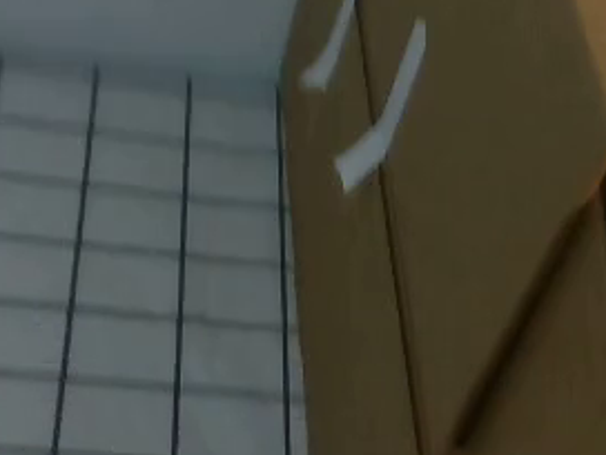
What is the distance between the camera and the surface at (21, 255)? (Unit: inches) 24.4 in
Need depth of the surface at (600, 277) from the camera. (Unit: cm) 31.1 cm
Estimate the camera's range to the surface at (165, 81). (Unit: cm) 72.1 cm
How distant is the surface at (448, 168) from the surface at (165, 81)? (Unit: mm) 324 mm
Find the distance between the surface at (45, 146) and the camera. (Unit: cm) 67.2 cm
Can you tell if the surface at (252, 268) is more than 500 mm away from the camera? Yes
